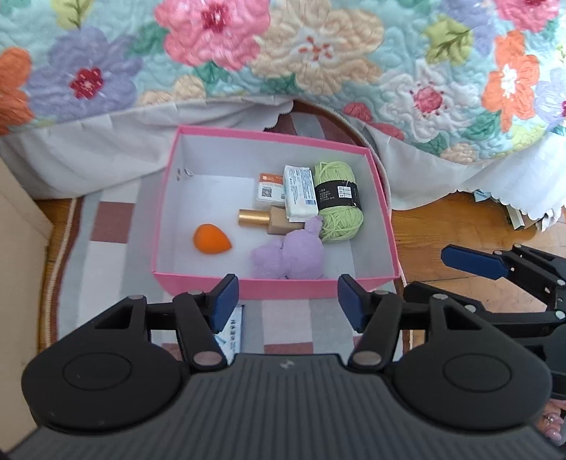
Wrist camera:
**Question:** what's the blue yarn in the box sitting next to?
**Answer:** the yarn is actually light green, and it's next to a small white and blue package.

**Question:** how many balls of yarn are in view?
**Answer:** just one

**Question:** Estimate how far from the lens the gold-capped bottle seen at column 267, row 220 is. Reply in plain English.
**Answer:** I'd estimate 394 mm.

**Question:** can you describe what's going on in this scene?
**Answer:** an open box with a pink rim sits on a striped and checked rug over a wooden floor, holding yarn, a purple plush-looking thing, an orange egg-shaped item and a few small packages. a colorful floral quilt hangs along the top, and black gripper parts show at the bottom and right.

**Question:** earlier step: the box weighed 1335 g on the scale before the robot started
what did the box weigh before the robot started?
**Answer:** 1335 g

